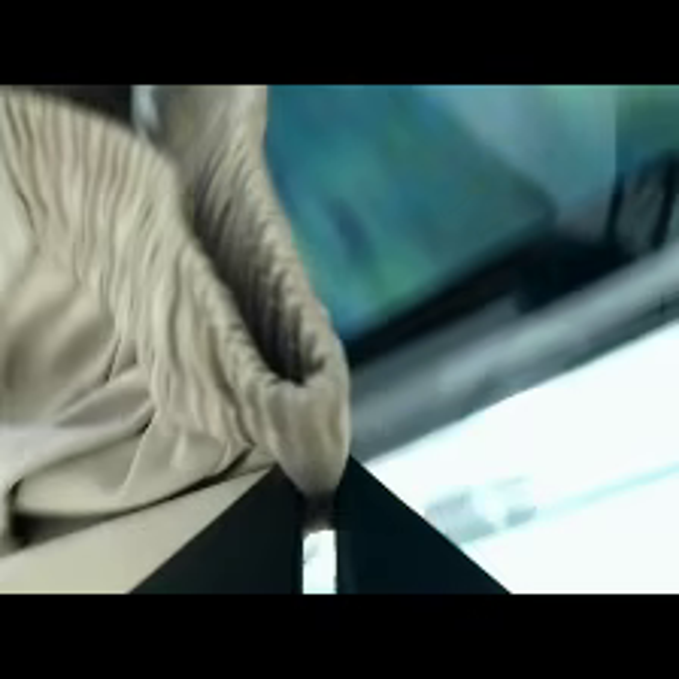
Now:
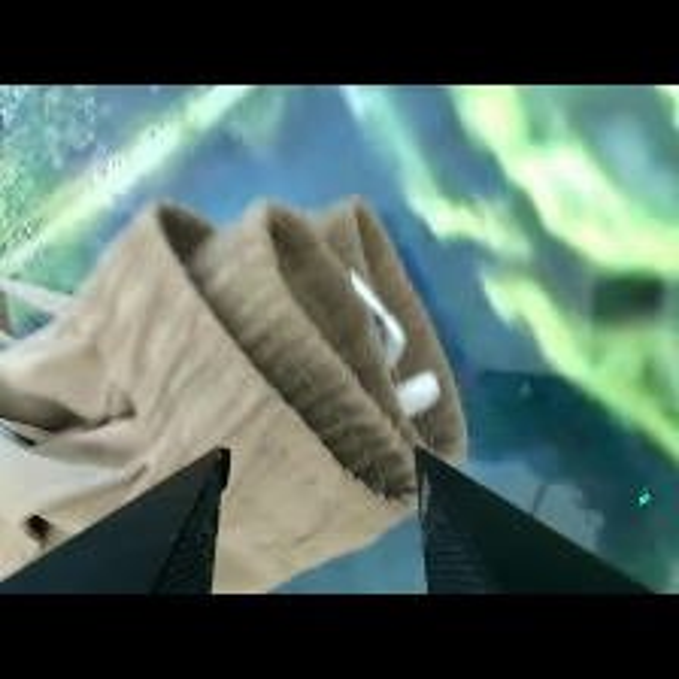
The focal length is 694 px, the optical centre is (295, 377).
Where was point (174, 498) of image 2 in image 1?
on the gripper
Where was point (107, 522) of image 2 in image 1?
on the gripper
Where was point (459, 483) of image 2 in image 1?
on the gripper
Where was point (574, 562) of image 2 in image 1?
on the gripper
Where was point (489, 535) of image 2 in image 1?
on the gripper
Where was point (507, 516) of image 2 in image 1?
on the gripper
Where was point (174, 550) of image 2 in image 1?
on the gripper
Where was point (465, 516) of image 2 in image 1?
on the gripper
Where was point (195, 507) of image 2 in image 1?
on the gripper
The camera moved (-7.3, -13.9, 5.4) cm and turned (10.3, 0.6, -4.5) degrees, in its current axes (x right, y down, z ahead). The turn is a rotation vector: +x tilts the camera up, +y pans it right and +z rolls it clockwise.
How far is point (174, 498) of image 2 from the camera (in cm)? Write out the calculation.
In image 1: it moves with the camera, so can't triangulate
Estimated depth ≈ 13.4 cm
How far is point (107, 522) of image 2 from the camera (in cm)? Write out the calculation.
In image 1: it moves with the camera, so can't triangulate
Estimated depth ≈ 12.2 cm
